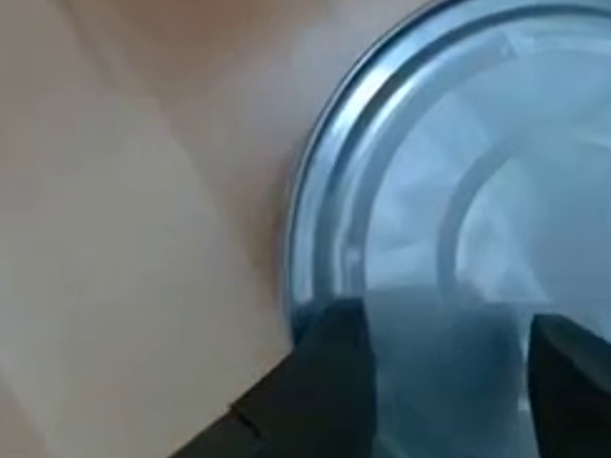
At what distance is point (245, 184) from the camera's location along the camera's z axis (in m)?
0.14

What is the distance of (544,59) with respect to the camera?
4.61 inches

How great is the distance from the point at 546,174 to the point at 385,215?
0.03 m

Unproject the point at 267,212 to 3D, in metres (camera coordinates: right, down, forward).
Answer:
(-0.006, -0.003, 0.141)

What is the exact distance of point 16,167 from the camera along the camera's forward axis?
0.450 ft

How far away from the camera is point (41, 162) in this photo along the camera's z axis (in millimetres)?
137

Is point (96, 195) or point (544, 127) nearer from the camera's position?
point (544, 127)

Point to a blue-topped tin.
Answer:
[559,260]

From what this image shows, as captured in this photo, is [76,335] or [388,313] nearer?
[388,313]

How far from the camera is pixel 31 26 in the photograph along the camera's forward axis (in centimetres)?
13.8

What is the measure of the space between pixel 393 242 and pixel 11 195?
0.06 metres

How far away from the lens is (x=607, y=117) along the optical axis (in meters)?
0.12

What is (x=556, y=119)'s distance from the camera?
117 mm

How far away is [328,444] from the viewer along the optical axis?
0.236ft

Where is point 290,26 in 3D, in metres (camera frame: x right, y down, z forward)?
(-0.002, -0.036, 0.143)

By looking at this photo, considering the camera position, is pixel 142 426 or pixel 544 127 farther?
pixel 142 426

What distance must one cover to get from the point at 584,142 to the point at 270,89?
2.15 inches

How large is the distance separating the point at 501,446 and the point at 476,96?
5.1 cm
